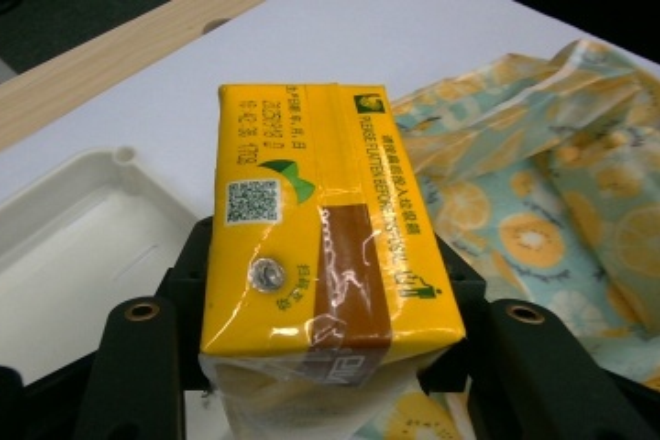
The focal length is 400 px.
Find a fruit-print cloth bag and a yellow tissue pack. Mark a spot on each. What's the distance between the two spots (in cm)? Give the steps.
Fruit-print cloth bag: at (501, 121), depth ≈ 22.8 cm
Yellow tissue pack: at (330, 305), depth ≈ 6.7 cm
Offset in the image plane ≈ 14.1 cm
Depth offset = 22.8 - 6.7 = 16.1 cm
Straight-line distance = sqrt(offset in the image plane^2 + depth offset^2) = sqrt(14.1^2 + 16.1^2) = 21.4 cm
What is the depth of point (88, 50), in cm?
40.5
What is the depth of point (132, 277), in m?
0.260
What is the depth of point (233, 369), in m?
0.068
